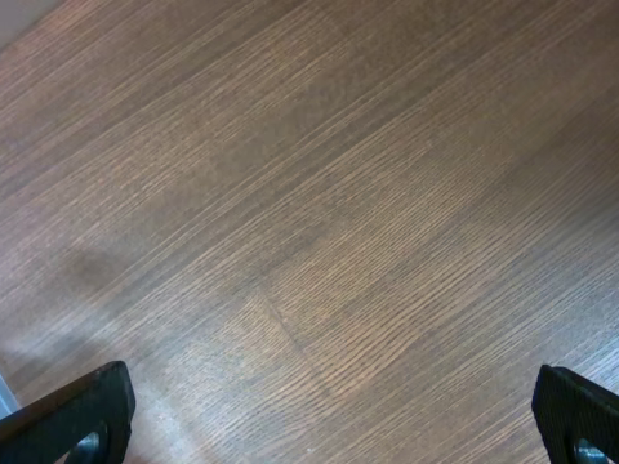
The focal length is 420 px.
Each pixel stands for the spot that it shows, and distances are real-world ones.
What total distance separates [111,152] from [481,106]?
0.287 meters

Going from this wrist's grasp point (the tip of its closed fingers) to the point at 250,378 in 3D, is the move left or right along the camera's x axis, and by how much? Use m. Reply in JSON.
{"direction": "left", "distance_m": 0.049}

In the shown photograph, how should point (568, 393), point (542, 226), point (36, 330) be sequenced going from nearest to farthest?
point (568, 393)
point (542, 226)
point (36, 330)

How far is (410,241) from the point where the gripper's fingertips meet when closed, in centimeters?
21.7

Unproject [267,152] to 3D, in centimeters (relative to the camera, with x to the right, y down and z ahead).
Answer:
(-3.1, -6.0, 32.2)

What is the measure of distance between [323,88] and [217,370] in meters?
0.225

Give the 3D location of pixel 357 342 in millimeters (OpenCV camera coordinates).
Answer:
(35, 79, 297)

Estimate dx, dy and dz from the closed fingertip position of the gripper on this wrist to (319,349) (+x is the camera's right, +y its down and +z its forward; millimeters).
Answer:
(0, 50, 206)

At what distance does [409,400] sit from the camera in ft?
0.942

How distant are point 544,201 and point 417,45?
0.152 meters

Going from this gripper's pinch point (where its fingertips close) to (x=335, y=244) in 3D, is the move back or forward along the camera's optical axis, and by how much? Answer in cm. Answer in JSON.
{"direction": "forward", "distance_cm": 21.2}

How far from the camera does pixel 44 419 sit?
70mm

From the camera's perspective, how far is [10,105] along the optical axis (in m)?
0.357

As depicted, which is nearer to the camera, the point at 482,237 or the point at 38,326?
the point at 482,237

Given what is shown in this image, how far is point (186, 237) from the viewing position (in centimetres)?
32.3

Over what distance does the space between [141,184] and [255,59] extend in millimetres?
132

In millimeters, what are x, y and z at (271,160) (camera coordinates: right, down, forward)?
(-28, -54, 321)

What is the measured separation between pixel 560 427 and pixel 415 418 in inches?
8.81

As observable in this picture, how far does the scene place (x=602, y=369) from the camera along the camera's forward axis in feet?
0.887

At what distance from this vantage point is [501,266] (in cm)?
28.8

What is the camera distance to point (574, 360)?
10.78 inches

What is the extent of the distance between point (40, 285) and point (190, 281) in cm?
11.8

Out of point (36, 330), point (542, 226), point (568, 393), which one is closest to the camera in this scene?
point (568, 393)

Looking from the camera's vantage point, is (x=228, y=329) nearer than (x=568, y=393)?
No

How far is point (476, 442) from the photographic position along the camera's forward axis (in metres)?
0.278

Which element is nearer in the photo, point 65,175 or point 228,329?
point 228,329

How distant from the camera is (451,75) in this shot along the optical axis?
1.011 ft
